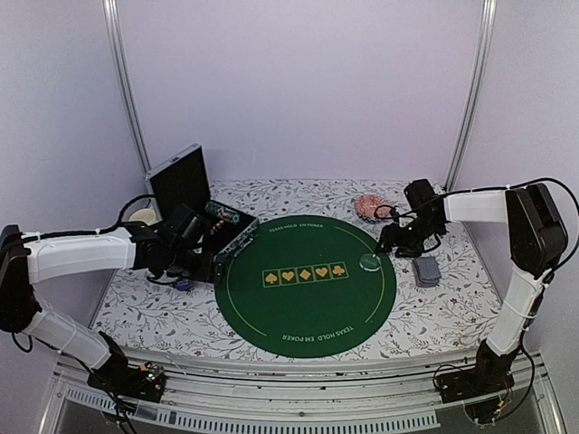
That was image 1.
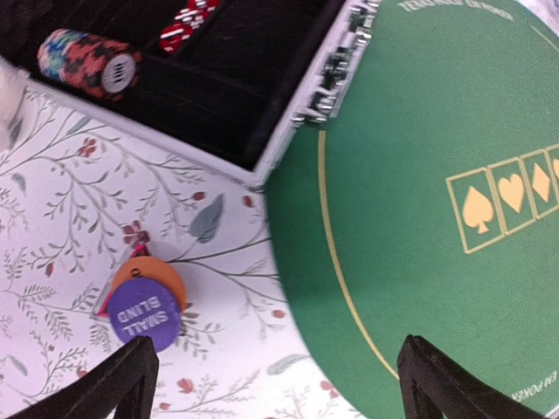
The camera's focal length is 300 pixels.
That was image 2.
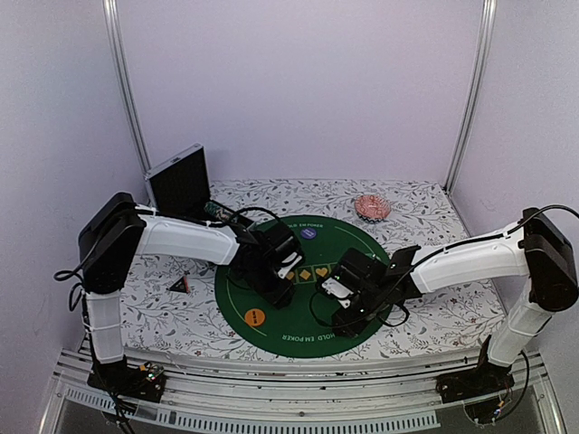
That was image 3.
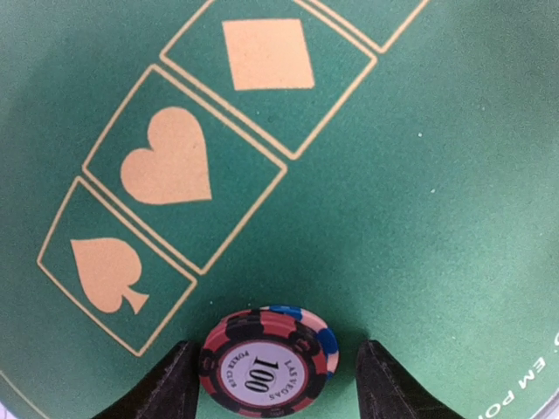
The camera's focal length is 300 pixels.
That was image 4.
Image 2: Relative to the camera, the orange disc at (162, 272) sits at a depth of 0.16 metres.
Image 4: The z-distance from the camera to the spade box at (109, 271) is 0.09 metres.
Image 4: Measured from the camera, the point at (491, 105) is 0.08 metres away.
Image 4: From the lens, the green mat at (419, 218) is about 0.09 metres away.
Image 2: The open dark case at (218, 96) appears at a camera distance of 0.17 metres.
